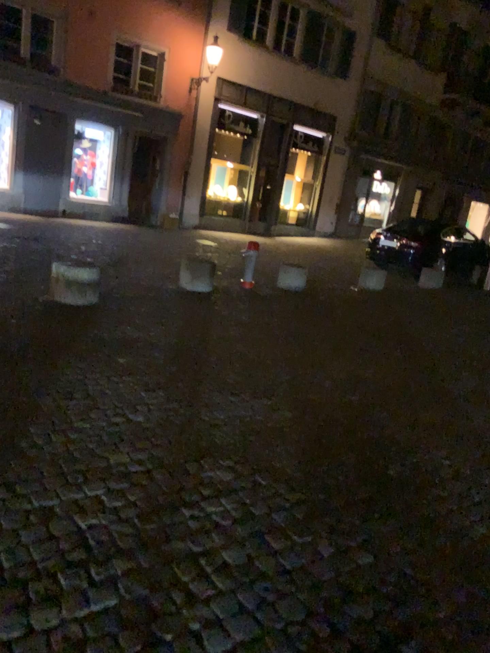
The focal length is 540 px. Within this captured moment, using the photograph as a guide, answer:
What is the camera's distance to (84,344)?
13.7 ft

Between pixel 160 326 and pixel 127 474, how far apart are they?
259 centimetres

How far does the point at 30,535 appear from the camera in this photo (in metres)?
1.98

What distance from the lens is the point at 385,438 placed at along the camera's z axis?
3.29 m

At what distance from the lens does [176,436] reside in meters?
2.93

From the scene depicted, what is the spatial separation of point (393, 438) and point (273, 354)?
162 cm

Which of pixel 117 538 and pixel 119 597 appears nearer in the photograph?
pixel 119 597

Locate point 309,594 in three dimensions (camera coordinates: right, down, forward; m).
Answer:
(0.22, 0.95, 1.86)

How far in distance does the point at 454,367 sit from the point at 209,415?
270cm

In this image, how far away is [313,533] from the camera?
2.23m

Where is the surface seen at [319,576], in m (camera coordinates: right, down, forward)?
(0.27, 0.93, 1.96)

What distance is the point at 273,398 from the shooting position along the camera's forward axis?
12.2ft

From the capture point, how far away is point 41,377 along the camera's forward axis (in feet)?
11.3

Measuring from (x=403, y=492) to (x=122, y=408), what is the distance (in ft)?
5.33

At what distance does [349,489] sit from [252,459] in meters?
0.51

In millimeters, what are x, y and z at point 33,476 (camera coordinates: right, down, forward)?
(-916, 685, 2346)

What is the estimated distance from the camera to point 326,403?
376 centimetres

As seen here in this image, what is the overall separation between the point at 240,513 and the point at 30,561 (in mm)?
841

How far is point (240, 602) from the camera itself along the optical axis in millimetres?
1784
